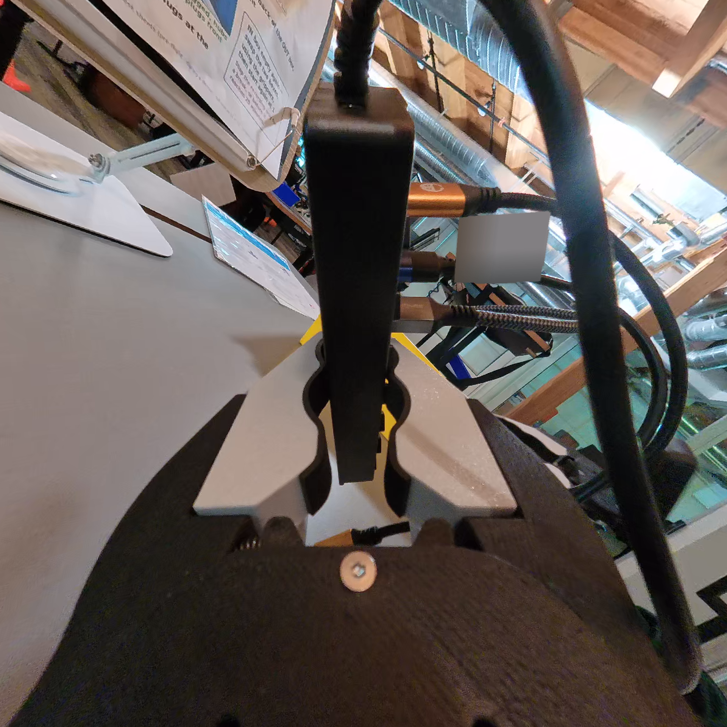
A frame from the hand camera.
**Which one is farther, camera-wise: the black USB hub at column 356, row 236 or the spot at column 60, row 89?**
the spot at column 60, row 89

**Which one is farther, camera-wise: the dark plug at column 421, row 265 or the spot at column 652, row 366?**
the spot at column 652, row 366

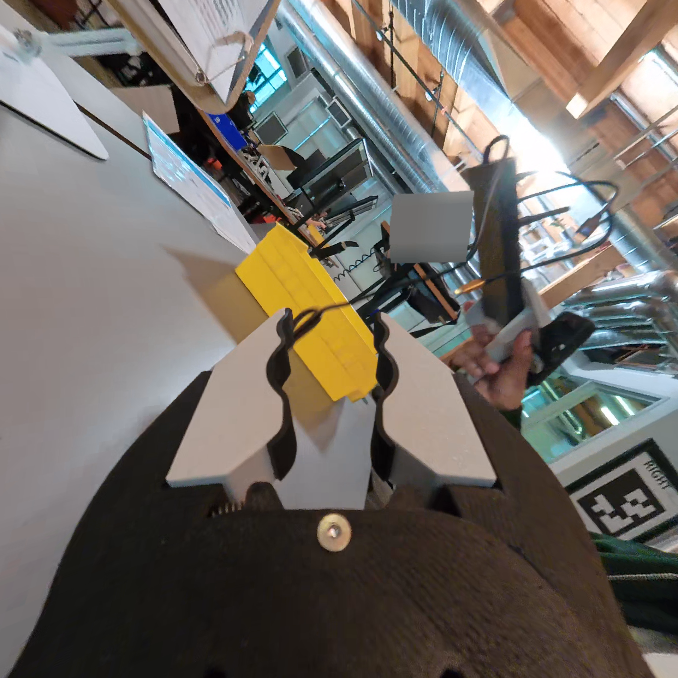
**Which one is farther, camera-wise: the hub at column 495, row 242 or the spot at column 539, row 269?**
the spot at column 539, row 269

**Which one is farther, camera-wise: the grey table at column 91, row 293 or the spot at column 414, row 305?**
the spot at column 414, row 305

